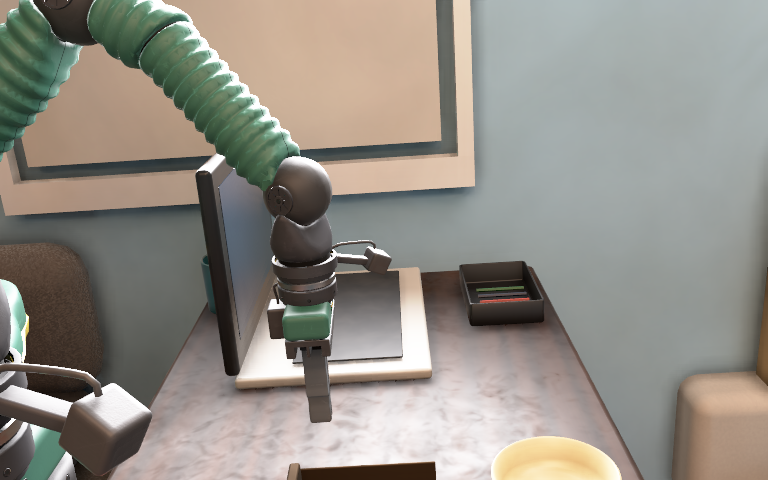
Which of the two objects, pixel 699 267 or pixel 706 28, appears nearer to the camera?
pixel 706 28

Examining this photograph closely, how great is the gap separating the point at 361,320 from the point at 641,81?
70.9 centimetres

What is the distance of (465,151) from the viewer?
1.387m

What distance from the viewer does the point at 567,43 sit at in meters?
1.371

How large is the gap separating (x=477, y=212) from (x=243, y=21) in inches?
22.64

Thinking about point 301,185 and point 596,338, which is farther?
point 596,338

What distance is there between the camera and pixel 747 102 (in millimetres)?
1406

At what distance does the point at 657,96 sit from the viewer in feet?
4.601

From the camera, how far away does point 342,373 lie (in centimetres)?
103.6

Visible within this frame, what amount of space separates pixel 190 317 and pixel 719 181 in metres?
1.111

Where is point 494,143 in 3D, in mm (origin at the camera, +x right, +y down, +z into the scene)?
(215, -188, 1432)

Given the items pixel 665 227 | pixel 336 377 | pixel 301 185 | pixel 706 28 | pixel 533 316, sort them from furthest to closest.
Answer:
pixel 665 227 → pixel 706 28 → pixel 533 316 → pixel 336 377 → pixel 301 185

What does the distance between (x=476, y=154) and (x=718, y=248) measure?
537 millimetres

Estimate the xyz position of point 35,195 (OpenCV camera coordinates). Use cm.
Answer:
(-67.0, -8.6, 141.6)

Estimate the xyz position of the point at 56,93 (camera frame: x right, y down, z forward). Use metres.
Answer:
(-0.363, -0.162, 0.816)

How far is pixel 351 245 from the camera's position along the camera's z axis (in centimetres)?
150.1

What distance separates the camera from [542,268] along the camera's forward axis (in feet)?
4.976

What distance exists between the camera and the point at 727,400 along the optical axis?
150.9 centimetres

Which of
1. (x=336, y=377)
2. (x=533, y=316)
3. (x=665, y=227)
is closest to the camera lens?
(x=336, y=377)

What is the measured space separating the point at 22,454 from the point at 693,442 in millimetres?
1511

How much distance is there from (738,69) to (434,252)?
672 millimetres

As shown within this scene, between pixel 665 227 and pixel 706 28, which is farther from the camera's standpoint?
pixel 665 227

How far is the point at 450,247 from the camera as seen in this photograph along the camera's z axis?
4.928 ft
